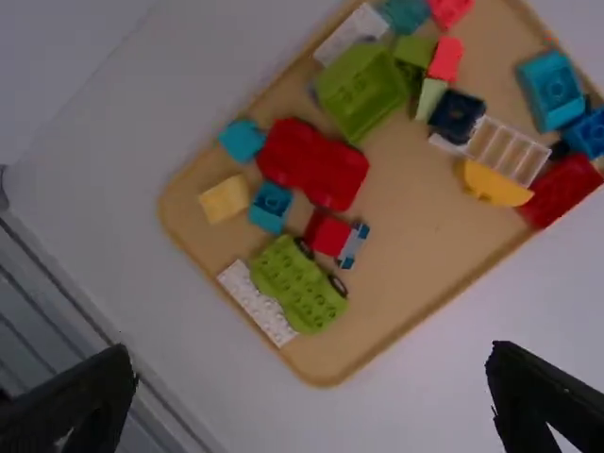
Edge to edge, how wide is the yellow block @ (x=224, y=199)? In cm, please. Close to 4.9 centimeters.
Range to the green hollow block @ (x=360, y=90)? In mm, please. I'd say 320 millimeters.
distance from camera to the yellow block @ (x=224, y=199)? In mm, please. Its depth is about 352 millimeters.
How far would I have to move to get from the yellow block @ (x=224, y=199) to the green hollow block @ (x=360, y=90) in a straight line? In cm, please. Looks like 16.0 centimeters.
